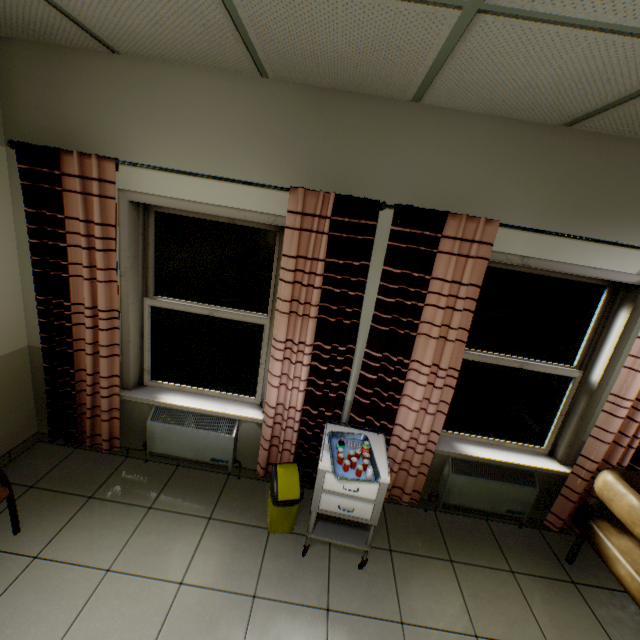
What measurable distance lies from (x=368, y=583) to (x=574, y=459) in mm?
2092

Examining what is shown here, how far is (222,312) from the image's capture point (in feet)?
9.07

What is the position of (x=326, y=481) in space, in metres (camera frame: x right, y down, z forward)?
(0.05, 1.13, 2.23)

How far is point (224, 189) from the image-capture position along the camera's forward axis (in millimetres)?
2379

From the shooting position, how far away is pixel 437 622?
7.13ft

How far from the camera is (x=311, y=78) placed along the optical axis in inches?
79.4

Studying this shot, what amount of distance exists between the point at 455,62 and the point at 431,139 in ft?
2.10

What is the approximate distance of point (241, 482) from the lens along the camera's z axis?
9.93 feet

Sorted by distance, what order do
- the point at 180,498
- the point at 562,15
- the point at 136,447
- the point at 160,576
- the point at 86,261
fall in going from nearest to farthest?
the point at 562,15
the point at 160,576
the point at 86,261
the point at 180,498
the point at 136,447

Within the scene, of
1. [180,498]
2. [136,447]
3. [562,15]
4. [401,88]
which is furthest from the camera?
[136,447]

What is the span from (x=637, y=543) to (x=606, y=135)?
9.65 feet

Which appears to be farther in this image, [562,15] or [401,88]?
[401,88]

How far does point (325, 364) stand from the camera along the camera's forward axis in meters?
2.52

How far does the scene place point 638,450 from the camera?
261 centimetres

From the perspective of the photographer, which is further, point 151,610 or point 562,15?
point 151,610

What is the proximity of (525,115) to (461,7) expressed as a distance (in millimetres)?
1129

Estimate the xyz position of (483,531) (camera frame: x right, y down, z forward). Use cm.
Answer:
(150, 194, 293)

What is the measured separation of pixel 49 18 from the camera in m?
1.81

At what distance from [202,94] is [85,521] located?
10.7 ft

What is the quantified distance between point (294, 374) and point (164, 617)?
5.56ft

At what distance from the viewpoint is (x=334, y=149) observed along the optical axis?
89.0 inches

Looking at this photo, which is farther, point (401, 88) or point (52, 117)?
point (52, 117)

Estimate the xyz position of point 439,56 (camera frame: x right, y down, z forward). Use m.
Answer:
(0.59, -1.30, 1.57)
